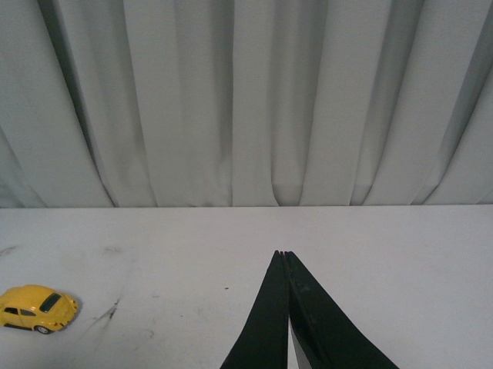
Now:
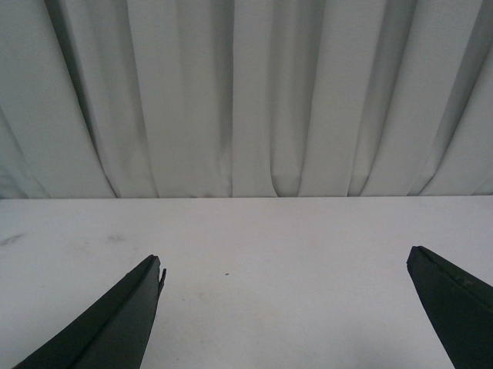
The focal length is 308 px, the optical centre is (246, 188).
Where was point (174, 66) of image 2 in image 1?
[172, 74]
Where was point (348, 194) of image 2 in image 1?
[351, 203]
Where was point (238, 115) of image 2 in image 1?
[238, 124]
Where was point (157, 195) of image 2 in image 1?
[156, 204]
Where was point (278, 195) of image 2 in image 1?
[279, 205]
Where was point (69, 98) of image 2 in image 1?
[65, 106]
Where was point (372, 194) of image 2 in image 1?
[375, 203]
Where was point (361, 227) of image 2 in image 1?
[365, 238]
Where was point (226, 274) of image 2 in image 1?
[226, 288]
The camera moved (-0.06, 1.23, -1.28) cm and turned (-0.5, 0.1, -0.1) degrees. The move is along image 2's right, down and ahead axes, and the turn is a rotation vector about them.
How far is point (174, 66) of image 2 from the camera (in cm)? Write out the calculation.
Match in image 1: (172, 74)
Lens distortion: small
Without the rotation = (172, 74) rotated by (0.5, -0.1, 0.1) degrees = (171, 71)
Shift in y = 71 - 66 = 5 px, too small to triangulate
Depth by eye ~ 44.1 cm
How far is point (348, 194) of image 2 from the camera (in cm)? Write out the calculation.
Match in image 1: (351, 203)
Lens distortion: small
Without the rotation = (351, 203) rotated by (0.5, -0.1, 0.1) degrees = (350, 200)
Shift in y = 200 - 194 = 6 px, too small to triangulate
Depth by eye ~ 61.2 cm
